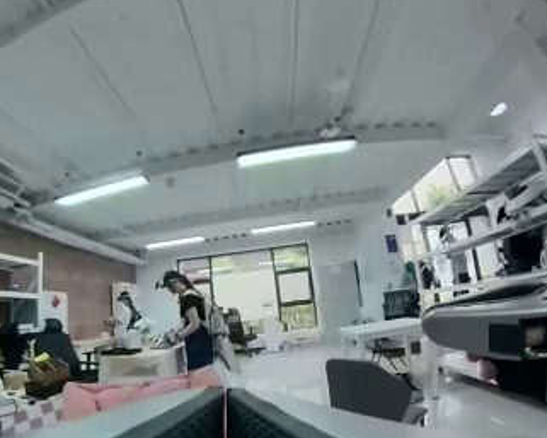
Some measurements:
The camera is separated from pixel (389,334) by 84.4 inches.
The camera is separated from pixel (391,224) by 221.6 inches.
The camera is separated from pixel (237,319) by 188.0 inches.
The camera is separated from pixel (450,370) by 107.4 inches.
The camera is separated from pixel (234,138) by 111.7 inches.
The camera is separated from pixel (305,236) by 212.5 inches.
